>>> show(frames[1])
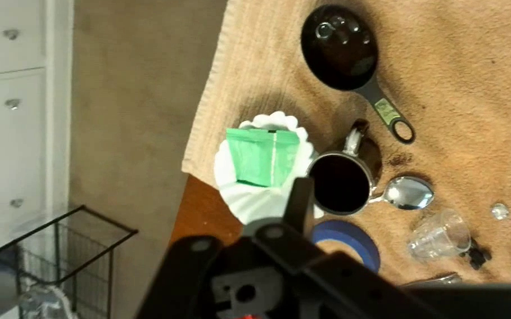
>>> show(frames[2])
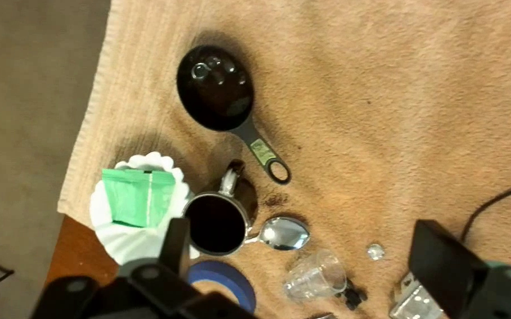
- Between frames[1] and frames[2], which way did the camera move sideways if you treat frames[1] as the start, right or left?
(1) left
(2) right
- 2
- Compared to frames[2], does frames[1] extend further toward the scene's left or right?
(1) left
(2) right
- 1
